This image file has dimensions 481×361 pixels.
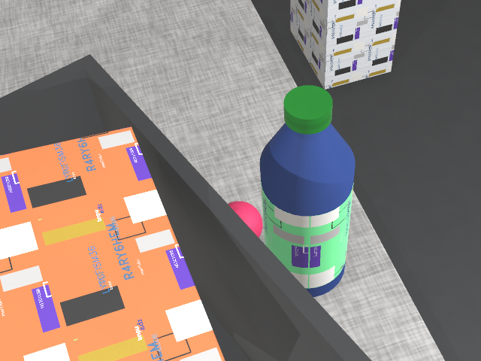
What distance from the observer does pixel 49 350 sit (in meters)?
0.320

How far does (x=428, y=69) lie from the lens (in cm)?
187.8

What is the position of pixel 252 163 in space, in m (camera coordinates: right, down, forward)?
(0.012, -0.016, 0.633)

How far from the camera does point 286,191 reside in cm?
44.3

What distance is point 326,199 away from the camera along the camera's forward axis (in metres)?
0.444

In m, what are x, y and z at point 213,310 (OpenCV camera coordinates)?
(-0.021, 0.101, 0.526)

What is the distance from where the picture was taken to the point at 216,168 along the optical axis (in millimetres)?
633

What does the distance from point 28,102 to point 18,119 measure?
0.014 m

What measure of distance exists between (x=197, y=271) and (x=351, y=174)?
139 millimetres

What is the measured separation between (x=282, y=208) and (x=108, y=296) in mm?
157

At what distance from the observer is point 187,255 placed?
50.3cm

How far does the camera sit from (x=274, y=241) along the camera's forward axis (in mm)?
498

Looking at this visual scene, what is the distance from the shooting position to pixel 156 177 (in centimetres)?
46.0

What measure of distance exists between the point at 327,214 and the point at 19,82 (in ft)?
1.376

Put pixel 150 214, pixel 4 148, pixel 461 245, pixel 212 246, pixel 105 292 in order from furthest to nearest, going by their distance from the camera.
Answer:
pixel 461 245, pixel 4 148, pixel 212 246, pixel 150 214, pixel 105 292

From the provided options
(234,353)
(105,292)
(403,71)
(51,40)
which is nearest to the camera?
(105,292)

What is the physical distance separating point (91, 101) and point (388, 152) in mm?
1294

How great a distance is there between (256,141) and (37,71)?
0.864 feet

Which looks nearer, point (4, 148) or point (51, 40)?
point (4, 148)

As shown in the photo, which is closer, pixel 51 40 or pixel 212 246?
pixel 212 246

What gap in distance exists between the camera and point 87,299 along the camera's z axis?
337mm

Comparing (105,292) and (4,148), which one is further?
(4,148)

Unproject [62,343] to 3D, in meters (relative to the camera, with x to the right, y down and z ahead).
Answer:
(-0.085, 0.078, 0.323)
